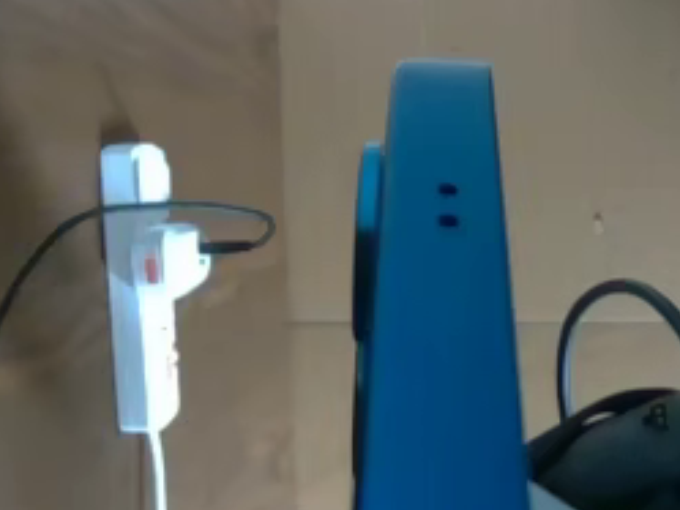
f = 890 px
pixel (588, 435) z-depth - 29.4 cm
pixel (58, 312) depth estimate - 57.7 cm
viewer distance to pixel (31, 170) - 54.8 cm
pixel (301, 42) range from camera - 102.1 cm
